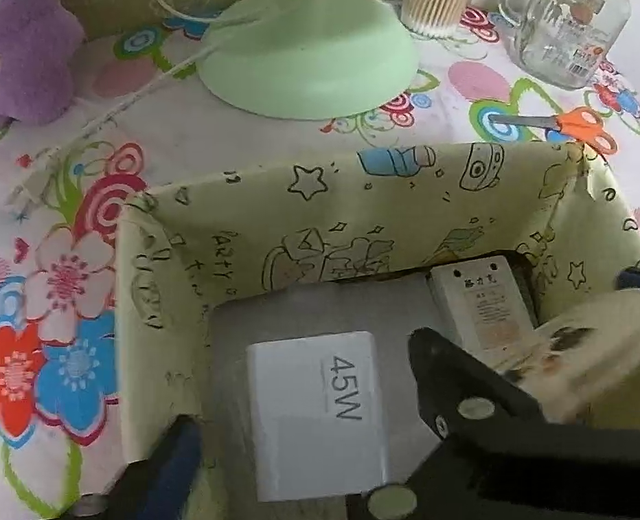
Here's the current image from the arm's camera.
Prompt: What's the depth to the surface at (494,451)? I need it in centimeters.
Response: Maybe 6 cm.

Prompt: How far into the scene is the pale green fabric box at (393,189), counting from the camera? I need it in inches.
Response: Approximately 6 in.

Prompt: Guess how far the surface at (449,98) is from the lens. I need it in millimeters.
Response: 298 mm, roughly.

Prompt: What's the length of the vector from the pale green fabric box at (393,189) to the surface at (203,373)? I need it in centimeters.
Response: I get 11 cm.

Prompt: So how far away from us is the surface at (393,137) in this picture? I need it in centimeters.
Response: Depth: 27 cm.

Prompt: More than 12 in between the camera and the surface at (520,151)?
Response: No

